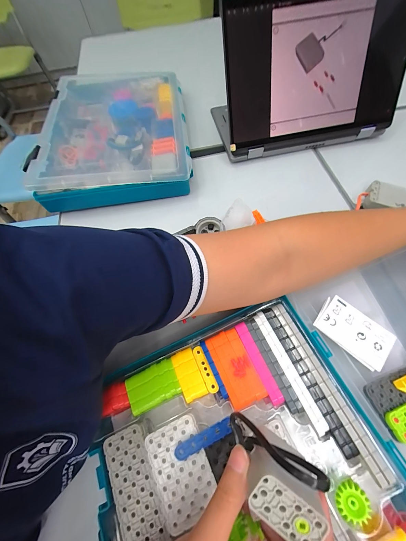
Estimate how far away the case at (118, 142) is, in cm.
46.3
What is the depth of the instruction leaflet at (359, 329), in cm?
25.0
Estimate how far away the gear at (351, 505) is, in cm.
18.7
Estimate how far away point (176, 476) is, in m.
0.202
